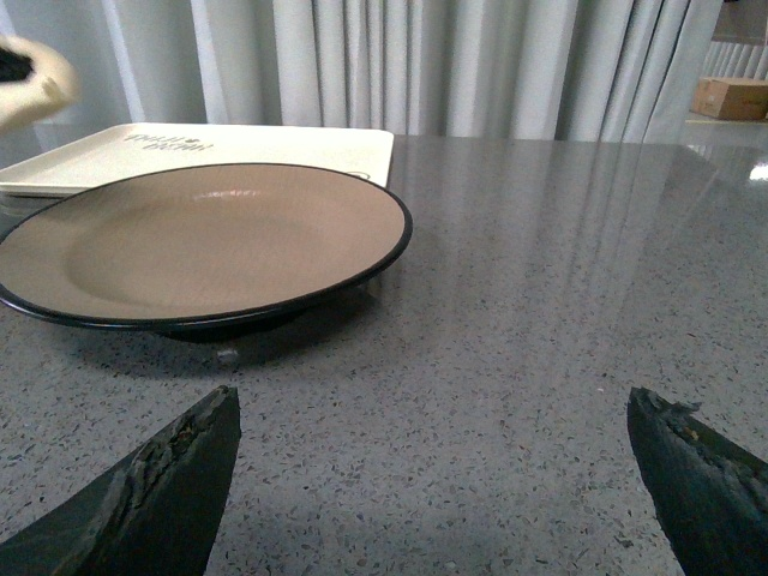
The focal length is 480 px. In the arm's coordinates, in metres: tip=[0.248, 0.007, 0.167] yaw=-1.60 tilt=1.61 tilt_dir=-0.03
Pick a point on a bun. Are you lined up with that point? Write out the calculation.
Bun: pixel (30, 78)
Where the gripper would land if lowered straight down: below the image
Gap right in the image ≈ -0.215 m
Gap up in the image ≈ 0.227 m
Image right, in the arm's axes = (cos(yaw), sin(yaw)) = (cos(-1.60), sin(-1.60)) = (-0.029, -1.000)
Image up, in the arm's axes = (-sin(yaw), cos(yaw)) = (1.000, -0.029)
Move = gap right × image right + gap up × image up = -0.215 × (-0.029, -1.000) + 0.227 × (1.000, -0.029) = (0.233, 0.208) m
Target = tip + move = (0.248, 0.007) + (0.233, 0.208) = (0.481, 0.215) m
Length of the move = √(0.233² + 0.208²) = 0.312 m
Lined up (within 0.02 m)? 0.312 ≥ 0.02, so no
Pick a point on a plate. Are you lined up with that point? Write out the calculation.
Plate: pixel (205, 234)
Where the gripper would land if lowered straight down: below the image
Gap right in the image ≈ -0.130 m
Gap up in the image ≈ 0.228 m
Image right, in the arm's axes = (cos(yaw), sin(yaw)) = (cos(-1.60), sin(-1.60)) = (-0.029, -1.000)
Image up, in the arm's axes = (-sin(yaw), cos(yaw)) = (1.000, -0.029)
Move = gap right × image right + gap up × image up = -0.130 × (-0.029, -1.000) + 0.228 × (1.000, -0.029) = (0.232, 0.123) m
Target = tip + move = (0.248, 0.007) + (0.232, 0.123) = (0.480, 0.130) m
Length of the move = √(0.232² + 0.123²) = 0.263 m
Lined up (within 0.02 m)? 0.263 ≥ 0.02, so no
